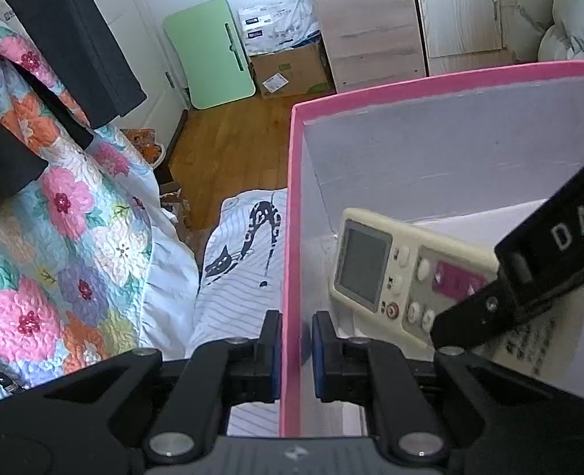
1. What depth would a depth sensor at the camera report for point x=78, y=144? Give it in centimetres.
Point x=78, y=144 sits about 89.6 cm away.
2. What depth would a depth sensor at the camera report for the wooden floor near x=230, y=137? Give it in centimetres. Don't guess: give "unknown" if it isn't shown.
The wooden floor near x=230, y=137 sits about 198.9 cm away.
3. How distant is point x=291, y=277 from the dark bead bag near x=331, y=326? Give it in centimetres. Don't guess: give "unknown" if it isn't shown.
unknown
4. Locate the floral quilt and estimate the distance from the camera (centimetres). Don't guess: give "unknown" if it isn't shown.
x=60, y=224, 83.3 cm
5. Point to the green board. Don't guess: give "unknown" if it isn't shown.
x=208, y=52
